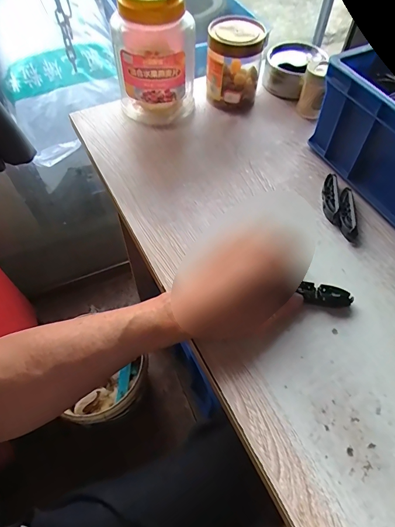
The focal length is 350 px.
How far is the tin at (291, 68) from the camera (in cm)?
60.2
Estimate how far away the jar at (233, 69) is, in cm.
56.0
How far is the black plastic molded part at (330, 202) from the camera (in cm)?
46.3
